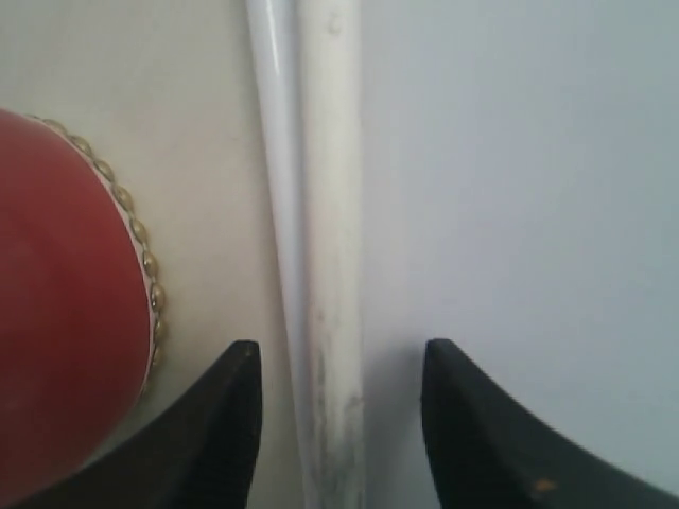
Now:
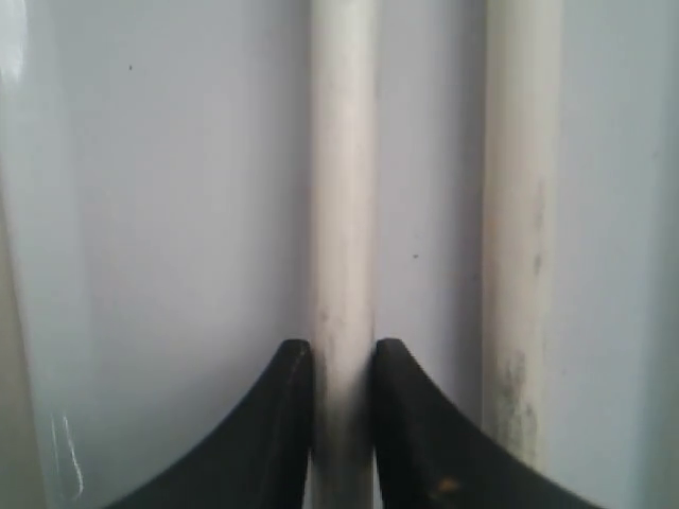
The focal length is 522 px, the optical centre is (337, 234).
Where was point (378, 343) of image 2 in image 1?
on the gripper
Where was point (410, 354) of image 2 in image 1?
on the gripper
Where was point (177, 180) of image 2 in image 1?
[494, 124]
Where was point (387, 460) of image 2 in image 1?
on the gripper
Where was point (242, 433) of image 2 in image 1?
on the gripper
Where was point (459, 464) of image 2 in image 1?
on the gripper
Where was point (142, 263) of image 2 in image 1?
[435, 234]
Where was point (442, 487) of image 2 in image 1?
on the gripper
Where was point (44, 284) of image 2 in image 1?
[309, 261]
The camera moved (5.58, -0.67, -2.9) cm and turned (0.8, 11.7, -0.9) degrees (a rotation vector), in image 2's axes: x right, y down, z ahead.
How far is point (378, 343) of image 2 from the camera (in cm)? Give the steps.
Match in image 1: it moves with the camera, so can't triangulate
Estimated depth ~ 11.4 cm
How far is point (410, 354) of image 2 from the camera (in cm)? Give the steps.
Match in image 1: it moves with the camera, so can't triangulate
Estimated depth ~ 10.7 cm
